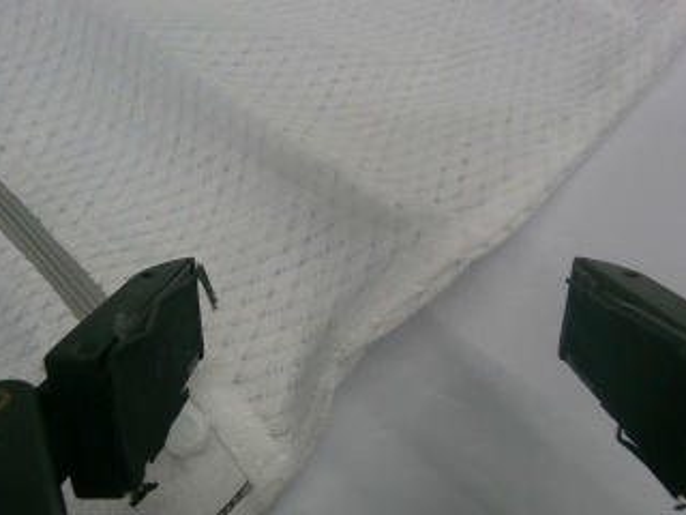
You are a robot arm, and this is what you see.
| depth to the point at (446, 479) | 11.9 centimetres. |
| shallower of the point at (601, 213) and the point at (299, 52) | The point at (601, 213). |
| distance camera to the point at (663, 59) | 18.4 centimetres. |
